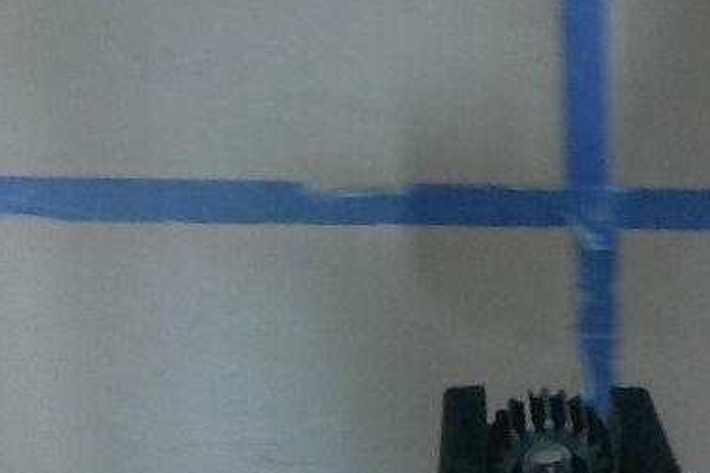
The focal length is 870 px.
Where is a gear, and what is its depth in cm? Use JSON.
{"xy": [551, 449], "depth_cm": 13.7}
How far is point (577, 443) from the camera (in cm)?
13.6
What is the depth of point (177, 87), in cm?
19.2
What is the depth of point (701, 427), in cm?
20.8
